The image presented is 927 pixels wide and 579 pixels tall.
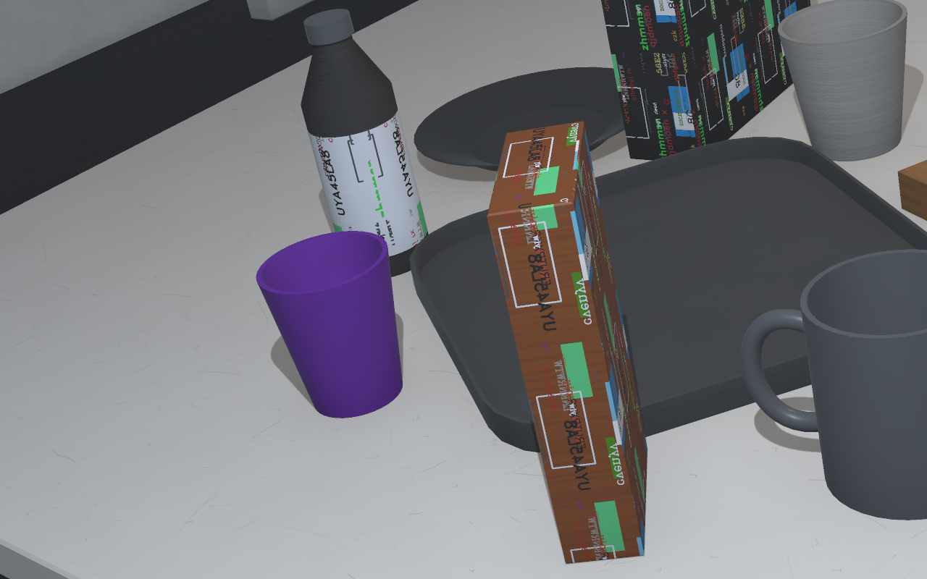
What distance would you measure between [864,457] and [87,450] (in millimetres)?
469

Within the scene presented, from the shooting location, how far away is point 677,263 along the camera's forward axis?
1.074m

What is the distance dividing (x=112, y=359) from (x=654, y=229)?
36.3 centimetres

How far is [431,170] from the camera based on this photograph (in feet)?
4.282

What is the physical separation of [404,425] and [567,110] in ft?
1.459

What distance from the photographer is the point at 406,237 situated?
114.6cm

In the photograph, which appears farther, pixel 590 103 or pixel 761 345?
pixel 590 103

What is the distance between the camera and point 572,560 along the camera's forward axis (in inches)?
32.36

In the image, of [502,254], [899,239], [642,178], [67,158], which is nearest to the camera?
[502,254]

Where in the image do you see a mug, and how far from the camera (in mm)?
[860, 378], 772 mm

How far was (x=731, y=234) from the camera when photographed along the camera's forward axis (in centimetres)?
109.5

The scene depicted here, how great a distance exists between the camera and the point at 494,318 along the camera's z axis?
106.0 centimetres

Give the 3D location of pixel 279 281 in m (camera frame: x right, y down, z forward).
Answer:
(-0.106, -0.005, 1.002)

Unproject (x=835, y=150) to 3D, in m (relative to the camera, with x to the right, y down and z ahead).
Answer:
(0.249, -0.093, 1.161)

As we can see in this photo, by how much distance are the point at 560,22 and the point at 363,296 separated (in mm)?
662

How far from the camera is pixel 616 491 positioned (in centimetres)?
80.1

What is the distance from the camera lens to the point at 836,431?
2.623 ft

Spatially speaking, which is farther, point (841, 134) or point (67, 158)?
point (67, 158)

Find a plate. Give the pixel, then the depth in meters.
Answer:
(521, 108), 1.363 meters
